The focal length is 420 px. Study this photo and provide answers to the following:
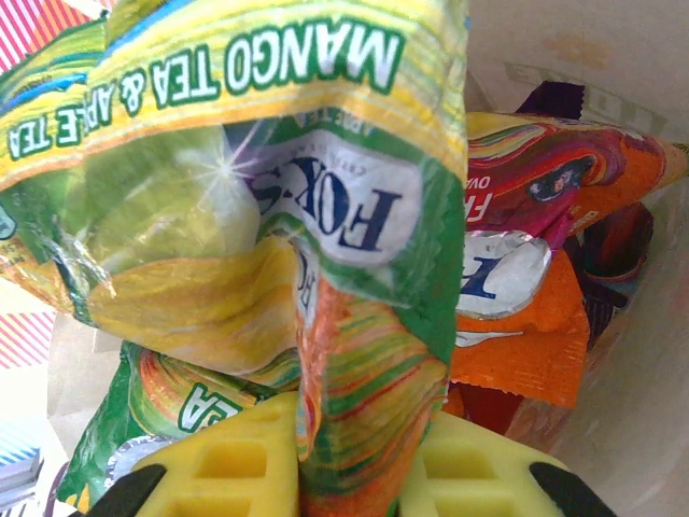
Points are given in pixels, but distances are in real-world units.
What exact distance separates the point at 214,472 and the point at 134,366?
5.1cm

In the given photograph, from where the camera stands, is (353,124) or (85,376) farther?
(85,376)

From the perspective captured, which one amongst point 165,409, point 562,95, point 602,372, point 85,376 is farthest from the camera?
point 602,372

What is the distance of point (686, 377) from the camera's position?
0.833 ft

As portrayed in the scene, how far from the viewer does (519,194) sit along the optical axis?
12.2 centimetres

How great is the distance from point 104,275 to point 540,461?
7.5 centimetres

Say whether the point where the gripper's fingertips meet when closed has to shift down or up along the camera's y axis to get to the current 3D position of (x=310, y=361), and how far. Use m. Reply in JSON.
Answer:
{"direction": "up", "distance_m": 0.021}

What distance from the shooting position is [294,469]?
0.206 ft

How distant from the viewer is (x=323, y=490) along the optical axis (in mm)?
60

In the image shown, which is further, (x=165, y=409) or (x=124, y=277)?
(x=165, y=409)

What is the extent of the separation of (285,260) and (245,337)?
0.78 inches

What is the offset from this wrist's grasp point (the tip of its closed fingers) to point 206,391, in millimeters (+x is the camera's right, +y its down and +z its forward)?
(-32, -5, 3)

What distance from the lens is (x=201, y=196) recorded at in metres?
0.061

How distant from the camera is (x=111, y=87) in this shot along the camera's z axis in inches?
2.47

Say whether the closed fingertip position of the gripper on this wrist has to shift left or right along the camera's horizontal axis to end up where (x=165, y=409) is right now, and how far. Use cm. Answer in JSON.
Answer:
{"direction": "left", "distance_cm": 4.3}

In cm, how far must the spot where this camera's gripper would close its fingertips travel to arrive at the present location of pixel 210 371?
3.2

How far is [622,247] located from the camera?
0.812ft

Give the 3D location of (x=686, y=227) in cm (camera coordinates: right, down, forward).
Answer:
(22.0, -2.0, 26.5)

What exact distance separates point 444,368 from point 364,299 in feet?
0.057

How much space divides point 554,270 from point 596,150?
1.47 inches

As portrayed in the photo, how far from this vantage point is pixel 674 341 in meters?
0.261

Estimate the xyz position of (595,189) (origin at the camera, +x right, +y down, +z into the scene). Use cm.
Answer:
(7.5, -2.1, 12.3)

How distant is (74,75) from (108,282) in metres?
0.035

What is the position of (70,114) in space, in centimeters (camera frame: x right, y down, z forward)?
(-4.4, -2.4, 6.9)

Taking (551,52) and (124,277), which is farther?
(551,52)

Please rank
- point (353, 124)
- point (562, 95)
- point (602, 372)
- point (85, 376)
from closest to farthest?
1. point (353, 124)
2. point (85, 376)
3. point (562, 95)
4. point (602, 372)

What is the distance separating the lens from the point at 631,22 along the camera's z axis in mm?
125
